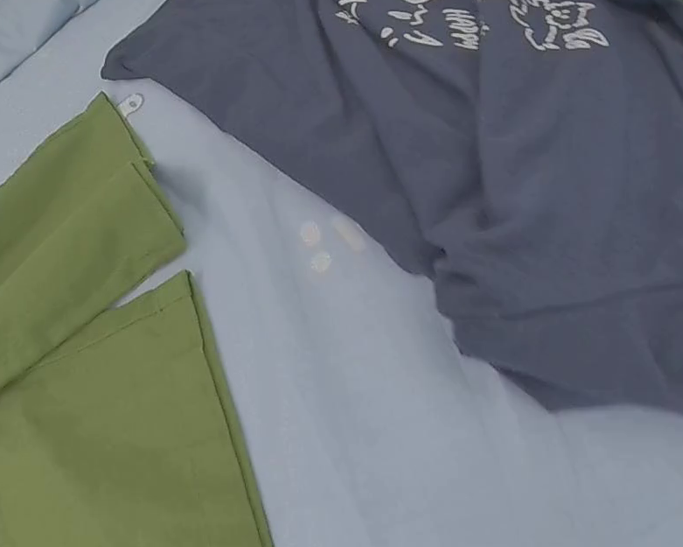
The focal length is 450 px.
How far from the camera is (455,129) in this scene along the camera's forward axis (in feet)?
0.797

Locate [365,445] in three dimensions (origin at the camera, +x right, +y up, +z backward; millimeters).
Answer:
(12, -65, -176)

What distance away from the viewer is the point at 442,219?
0.685 feet

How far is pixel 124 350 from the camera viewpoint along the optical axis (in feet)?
0.715

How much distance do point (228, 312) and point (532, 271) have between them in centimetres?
13.5

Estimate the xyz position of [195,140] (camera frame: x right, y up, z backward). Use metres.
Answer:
(-0.093, 0.094, -0.308)

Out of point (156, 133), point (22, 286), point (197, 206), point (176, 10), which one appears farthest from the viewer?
point (176, 10)

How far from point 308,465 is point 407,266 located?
9.7 centimetres

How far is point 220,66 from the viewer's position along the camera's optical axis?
1.099 ft

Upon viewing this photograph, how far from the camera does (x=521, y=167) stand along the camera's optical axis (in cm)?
20.9

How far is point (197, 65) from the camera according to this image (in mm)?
345

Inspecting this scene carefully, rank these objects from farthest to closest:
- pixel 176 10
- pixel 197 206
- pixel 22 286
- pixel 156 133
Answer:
pixel 176 10
pixel 156 133
pixel 197 206
pixel 22 286

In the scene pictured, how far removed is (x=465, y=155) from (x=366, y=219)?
0.185 feet

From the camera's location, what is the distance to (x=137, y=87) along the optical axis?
0.376 m

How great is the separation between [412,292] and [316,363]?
2.06 inches

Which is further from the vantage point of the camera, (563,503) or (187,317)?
(187,317)

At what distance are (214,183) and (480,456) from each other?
0.683 ft

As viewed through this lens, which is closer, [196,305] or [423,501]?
[423,501]

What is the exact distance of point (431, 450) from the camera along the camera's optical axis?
171 millimetres

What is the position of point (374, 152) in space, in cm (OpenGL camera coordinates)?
(1.8, 6.1, -24.8)

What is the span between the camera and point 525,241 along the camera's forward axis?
0.593ft

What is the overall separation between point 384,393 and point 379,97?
0.545ft

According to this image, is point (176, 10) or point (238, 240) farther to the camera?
point (176, 10)
